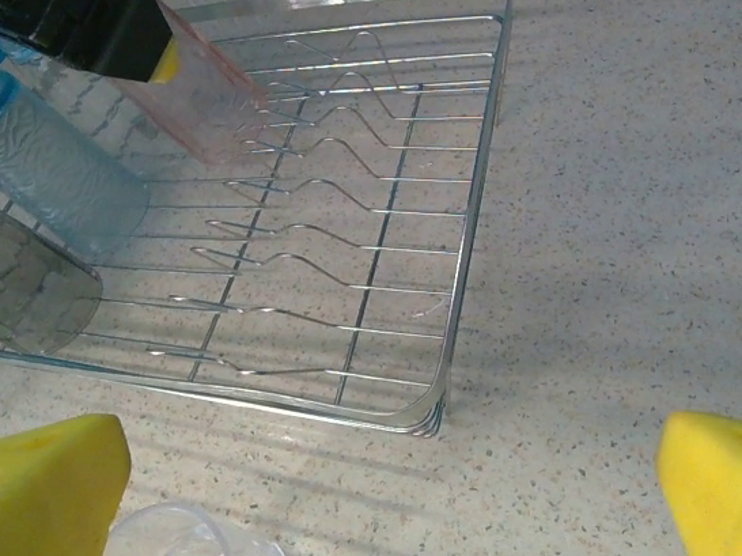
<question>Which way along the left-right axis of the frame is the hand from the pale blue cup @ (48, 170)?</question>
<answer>right</answer>
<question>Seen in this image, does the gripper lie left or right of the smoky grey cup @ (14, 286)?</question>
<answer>right</answer>
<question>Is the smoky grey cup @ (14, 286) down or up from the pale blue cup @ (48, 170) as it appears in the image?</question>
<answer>down</answer>
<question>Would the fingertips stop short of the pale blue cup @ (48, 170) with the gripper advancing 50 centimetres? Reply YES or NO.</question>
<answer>NO.</answer>
